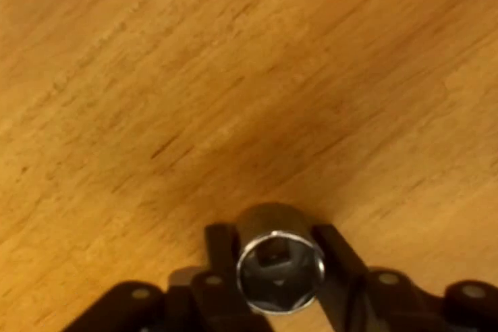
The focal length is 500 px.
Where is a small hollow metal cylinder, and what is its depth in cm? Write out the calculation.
Position in the image: (280, 260)
Endpoints: (278, 203), (281, 313)
Apparent size = sqrt((281 - 278)^2 + (313 - 203)^2) = 110 px
Actual size: about 3.5 cm
Depth = focal length * actual size / apparent size = 500 * 3.5 / 110 = 15.9 cm
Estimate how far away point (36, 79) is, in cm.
15.6
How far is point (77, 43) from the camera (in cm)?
15.2
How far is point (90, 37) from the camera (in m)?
0.152
